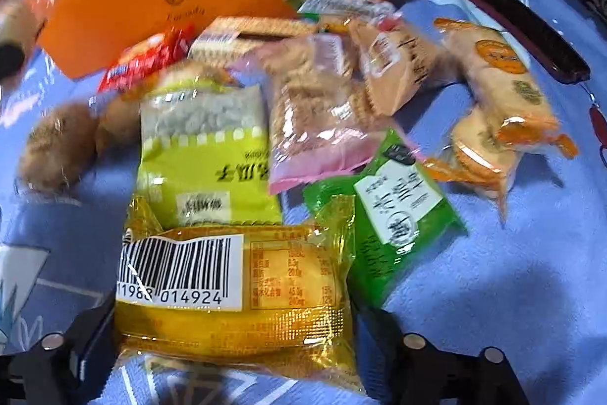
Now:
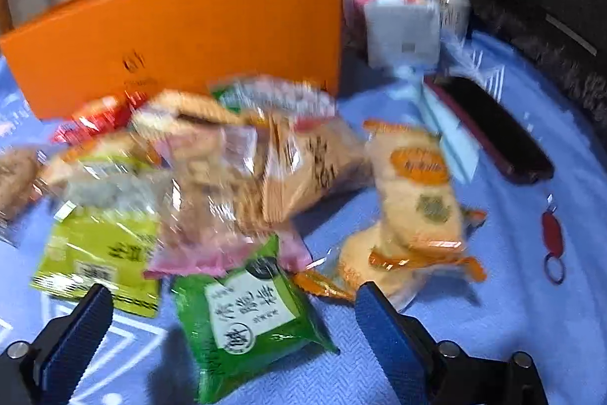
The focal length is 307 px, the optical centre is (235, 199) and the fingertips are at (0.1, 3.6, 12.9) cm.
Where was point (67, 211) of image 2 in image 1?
[151, 147]
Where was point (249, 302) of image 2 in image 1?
[402, 189]
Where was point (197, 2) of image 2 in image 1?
out of view
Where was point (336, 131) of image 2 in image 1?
[413, 30]
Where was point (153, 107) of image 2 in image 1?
[211, 34]
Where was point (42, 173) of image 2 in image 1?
[101, 122]
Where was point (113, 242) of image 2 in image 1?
[217, 166]
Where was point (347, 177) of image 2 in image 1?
[433, 73]
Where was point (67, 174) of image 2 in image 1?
[136, 112]
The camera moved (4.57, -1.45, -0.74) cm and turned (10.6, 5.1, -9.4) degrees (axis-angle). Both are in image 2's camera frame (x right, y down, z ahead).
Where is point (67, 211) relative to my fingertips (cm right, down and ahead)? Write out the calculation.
Match in image 1: (151, 147)
Lens distortion: too large to triangulate
Depth ≈ 16.7 cm
Right of the camera ≈ -10.3 cm
Down from the camera ≈ 0.7 cm
Offset = (right, down, depth) - fingertips = (-10.3, 0.7, 16.7) - (0.1, 3.6, 12.9) = (-10.4, -2.9, 3.8) cm
If I closed now, would that point be between the fingertips? no
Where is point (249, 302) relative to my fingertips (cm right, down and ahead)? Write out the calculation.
Match in image 1: (402, 189)
Lens distortion: too large to triangulate
Depth ≈ 11.2 cm
Right of the camera = (x - centre x) × depth / focal length = (249 - 235) × 11.2 / 307 = 0.5 cm
Down from the camera = (y - centre y) × depth / focal length = (302 - 199) × 11.2 / 307 = 3.8 cm
Offset = (right, down, depth) - fingertips = (0.5, 3.8, 11.2) - (0.1, 3.6, 12.9) = (0.4, 0.2, -1.7) cm
If I closed now, would that point be between the fingertips? yes
